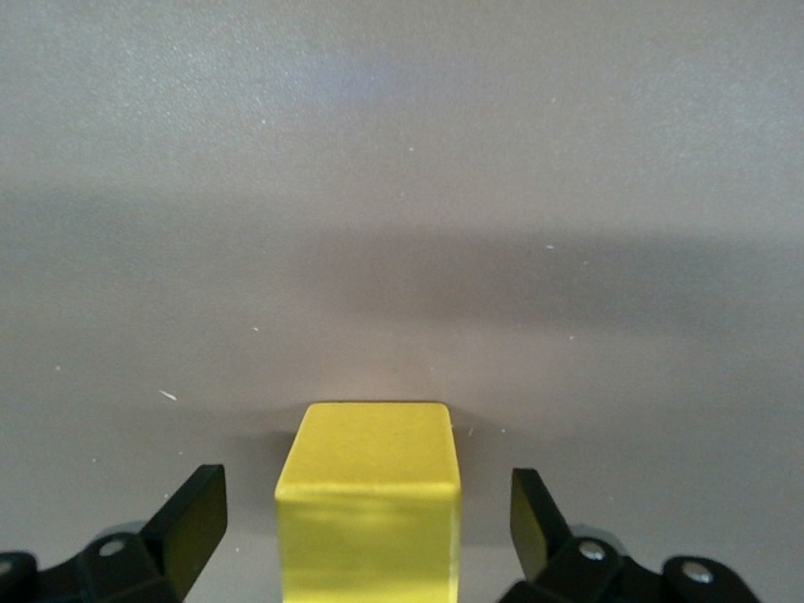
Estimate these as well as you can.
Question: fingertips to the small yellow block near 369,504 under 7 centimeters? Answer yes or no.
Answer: yes

